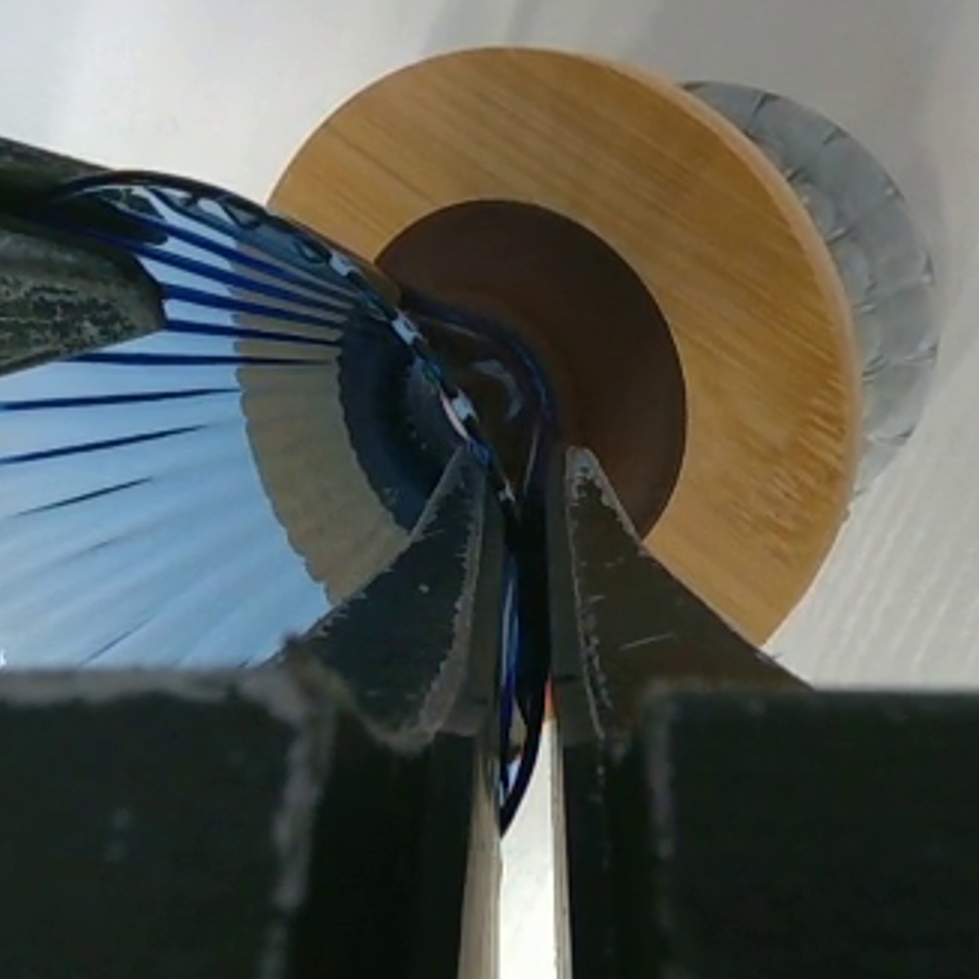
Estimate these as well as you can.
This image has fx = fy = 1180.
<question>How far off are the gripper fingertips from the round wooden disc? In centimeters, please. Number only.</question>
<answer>7.2</answer>
